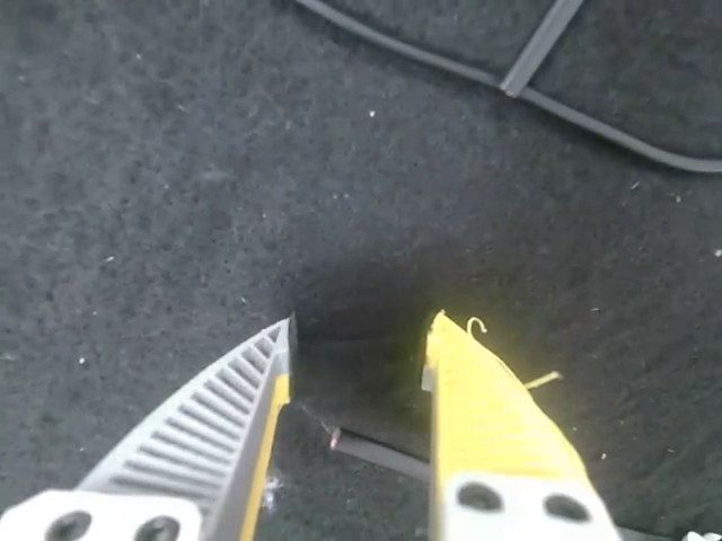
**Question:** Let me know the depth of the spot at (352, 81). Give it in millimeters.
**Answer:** Looks like 104 mm.

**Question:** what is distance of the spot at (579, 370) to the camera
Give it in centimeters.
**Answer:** The depth is 13.3 cm.

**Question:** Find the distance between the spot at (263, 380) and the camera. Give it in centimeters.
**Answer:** Maybe 10.0 cm.

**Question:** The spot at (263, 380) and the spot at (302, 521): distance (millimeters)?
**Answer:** Straight line: 66 mm.

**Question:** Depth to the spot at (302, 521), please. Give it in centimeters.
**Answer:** Around 14.4 cm.

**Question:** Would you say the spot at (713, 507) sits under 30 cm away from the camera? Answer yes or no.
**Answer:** Yes

